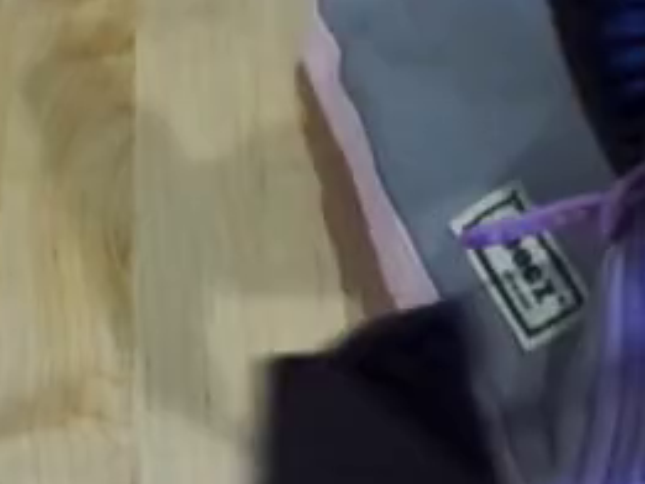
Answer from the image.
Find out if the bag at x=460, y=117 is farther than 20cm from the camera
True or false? true
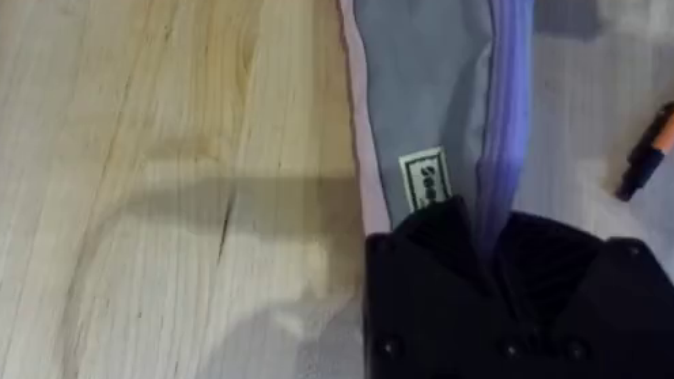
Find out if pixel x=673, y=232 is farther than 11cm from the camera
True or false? true
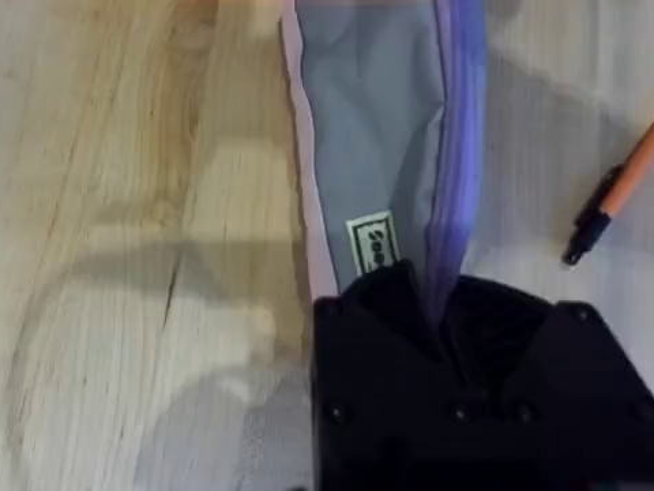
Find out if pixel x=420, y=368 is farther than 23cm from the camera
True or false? false
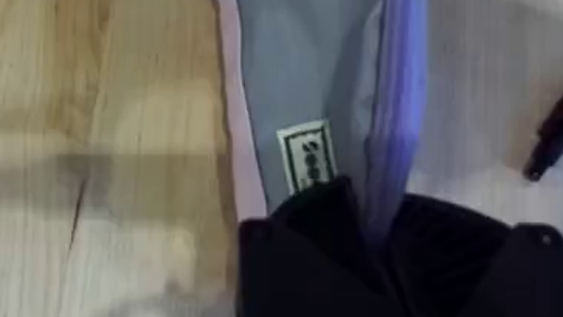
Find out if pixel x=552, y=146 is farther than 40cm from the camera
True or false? false
